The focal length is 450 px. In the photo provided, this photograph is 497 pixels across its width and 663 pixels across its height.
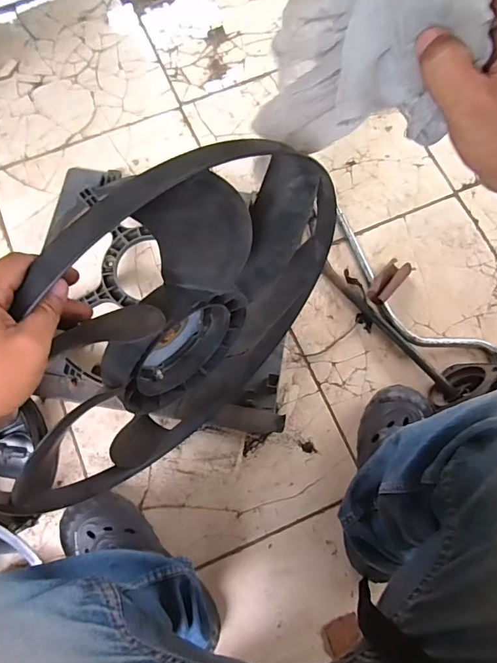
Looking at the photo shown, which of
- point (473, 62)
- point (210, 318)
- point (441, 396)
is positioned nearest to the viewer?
point (473, 62)

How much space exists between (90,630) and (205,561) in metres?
0.408

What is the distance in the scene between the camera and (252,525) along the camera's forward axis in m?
0.695

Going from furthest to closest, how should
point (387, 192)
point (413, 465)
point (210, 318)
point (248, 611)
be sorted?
point (387, 192)
point (248, 611)
point (210, 318)
point (413, 465)

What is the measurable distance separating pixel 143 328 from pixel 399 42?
28.1cm

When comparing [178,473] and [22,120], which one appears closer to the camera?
[178,473]

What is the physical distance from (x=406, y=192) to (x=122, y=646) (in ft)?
2.699

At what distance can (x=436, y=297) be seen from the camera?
2.667 feet

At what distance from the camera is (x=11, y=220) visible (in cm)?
82.7

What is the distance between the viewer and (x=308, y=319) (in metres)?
0.797

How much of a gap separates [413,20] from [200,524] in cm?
66.9

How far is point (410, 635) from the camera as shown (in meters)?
0.345

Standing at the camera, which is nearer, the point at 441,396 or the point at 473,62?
the point at 473,62

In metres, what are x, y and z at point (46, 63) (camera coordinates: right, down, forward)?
(-0.408, -0.540, 0.914)

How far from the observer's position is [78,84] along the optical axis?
35.82 inches

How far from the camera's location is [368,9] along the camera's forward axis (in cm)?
26.7

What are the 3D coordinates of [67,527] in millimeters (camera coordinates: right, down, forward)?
(-264, 284, 643)

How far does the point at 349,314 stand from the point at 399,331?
87 millimetres

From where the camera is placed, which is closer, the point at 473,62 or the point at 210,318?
the point at 473,62

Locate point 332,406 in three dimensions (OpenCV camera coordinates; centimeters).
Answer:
(13.9, 12.6, 75.5)

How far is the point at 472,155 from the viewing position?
276mm

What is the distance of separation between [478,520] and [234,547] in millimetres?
438

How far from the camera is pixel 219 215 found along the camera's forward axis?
38.6cm
